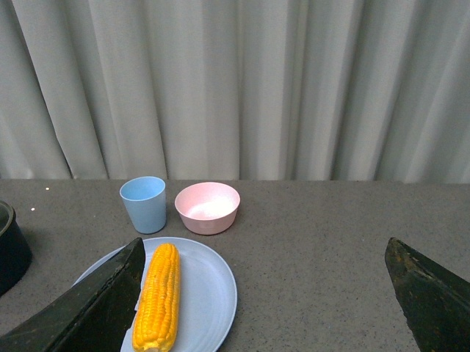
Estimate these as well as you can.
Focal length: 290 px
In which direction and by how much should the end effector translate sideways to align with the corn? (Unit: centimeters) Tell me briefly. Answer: For the corn: 9.5cm left.
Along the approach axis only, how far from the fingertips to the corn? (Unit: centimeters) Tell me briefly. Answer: Looks like 11.8cm.
